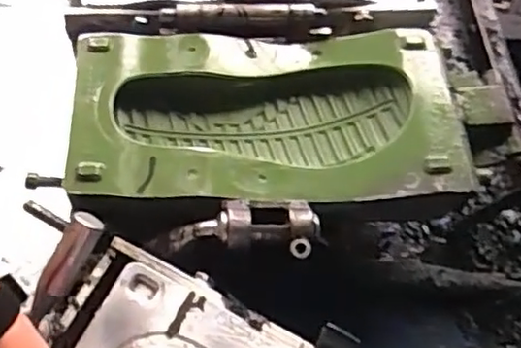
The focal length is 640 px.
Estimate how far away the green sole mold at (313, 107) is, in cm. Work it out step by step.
Opposite edges: (71, 116), (508, 116)
True size ~ 39.6 cm
Size in pixels = 508 - 71 = 437 px
Depth = focal length * true size / size in pixels = 640 * 39.6 / 437 = 58.0 cm
